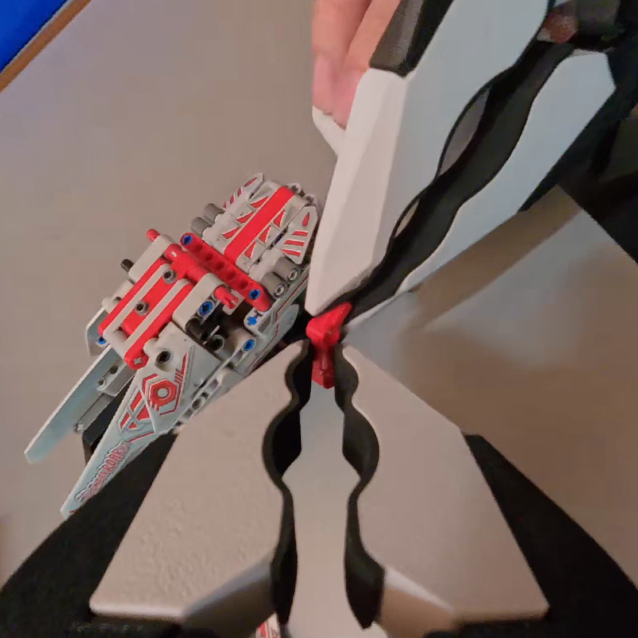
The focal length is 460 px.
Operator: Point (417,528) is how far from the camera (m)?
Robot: 0.071 m
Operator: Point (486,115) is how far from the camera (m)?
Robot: 0.143 m
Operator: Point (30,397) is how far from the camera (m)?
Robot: 0.318 m
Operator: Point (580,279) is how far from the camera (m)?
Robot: 0.212 m
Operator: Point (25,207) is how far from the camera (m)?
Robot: 0.389 m
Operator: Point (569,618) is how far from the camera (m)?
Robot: 0.057 m
